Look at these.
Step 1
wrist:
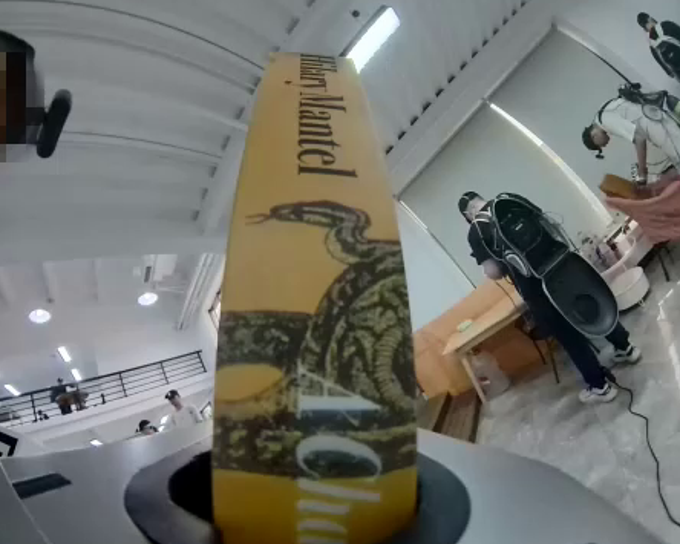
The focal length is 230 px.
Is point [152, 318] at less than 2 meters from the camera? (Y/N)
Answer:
N
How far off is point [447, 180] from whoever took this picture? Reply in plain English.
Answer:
Point [447, 180] lies at roughly 2.82 meters from the camera.
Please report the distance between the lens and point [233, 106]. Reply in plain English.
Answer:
The camera is separated from point [233, 106] by 1.41 meters.
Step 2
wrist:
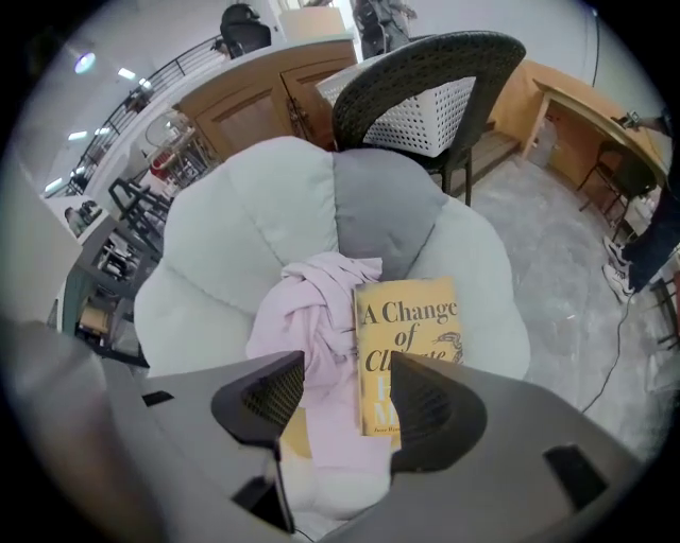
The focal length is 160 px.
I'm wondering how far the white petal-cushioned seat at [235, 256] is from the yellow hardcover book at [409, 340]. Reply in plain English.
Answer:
Between the yellow hardcover book at [409, 340] and the white petal-cushioned seat at [235, 256], the distance is 0.37 meters.
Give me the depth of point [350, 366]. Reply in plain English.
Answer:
From where the picture was taken, point [350, 366] is about 0.26 meters away.
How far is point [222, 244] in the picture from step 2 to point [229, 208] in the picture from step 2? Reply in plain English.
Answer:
A straight line from point [222, 244] in the picture from step 2 to point [229, 208] in the picture from step 2 would be 0.08 meters long.
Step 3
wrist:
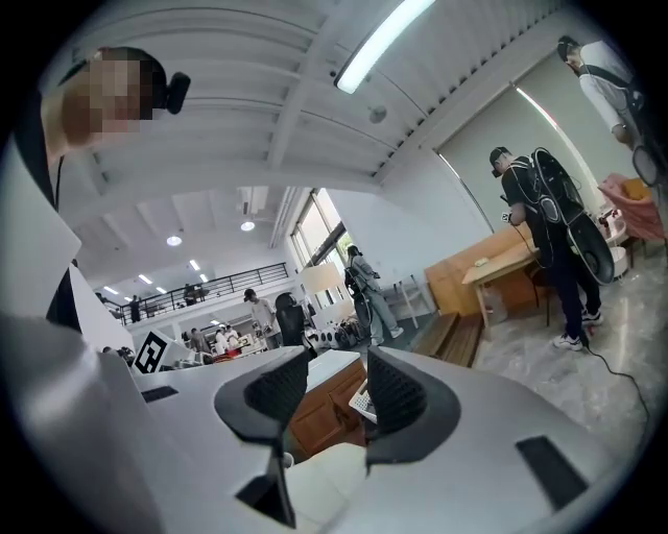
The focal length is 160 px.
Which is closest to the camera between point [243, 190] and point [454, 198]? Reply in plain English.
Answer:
Point [243, 190] and point [454, 198] differ in depth, and the closer of them is point [454, 198].
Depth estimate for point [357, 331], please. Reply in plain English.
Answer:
The distance from the camera to point [357, 331] is 2.94 meters.
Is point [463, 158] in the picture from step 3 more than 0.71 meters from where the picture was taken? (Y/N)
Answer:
Y
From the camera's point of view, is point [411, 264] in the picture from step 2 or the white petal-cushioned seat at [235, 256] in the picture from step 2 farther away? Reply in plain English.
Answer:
In terms of distance to the camera, between the white petal-cushioned seat at [235, 256] in the picture from step 2 and point [411, 264] in the picture from step 2 the larger belongs to point [411, 264] in the picture from step 2.
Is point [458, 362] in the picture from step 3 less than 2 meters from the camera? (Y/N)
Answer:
Y
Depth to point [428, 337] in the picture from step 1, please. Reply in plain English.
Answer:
Relative to the camera, point [428, 337] in the picture from step 1 sits at a depth of 2.80 meters.
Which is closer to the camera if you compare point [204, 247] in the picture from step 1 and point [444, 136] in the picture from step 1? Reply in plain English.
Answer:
Comparing how far point [204, 247] in the picture from step 1 and point [444, 136] in the picture from step 1 are from the camera, the nearer is point [204, 247] in the picture from step 1.
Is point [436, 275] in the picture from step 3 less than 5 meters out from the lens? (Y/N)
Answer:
Y
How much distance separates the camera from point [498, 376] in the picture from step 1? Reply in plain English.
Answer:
The picture puts point [498, 376] in the picture from step 1 at a depth of 2.10 meters.
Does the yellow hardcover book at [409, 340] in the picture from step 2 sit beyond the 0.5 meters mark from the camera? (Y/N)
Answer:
N
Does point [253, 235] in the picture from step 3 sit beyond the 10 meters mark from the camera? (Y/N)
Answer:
N
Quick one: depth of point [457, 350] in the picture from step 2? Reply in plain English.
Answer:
Looking through the camera, point [457, 350] in the picture from step 2 is about 0.21 meters away.
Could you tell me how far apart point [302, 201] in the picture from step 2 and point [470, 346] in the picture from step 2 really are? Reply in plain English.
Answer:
The distance of point [302, 201] in the picture from step 2 from point [470, 346] in the picture from step 2 is about 0.42 meters.
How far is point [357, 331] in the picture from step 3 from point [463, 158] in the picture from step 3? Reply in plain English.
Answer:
From point [357, 331] in the picture from step 3 to point [463, 158] in the picture from step 3 it is 3.48 meters.
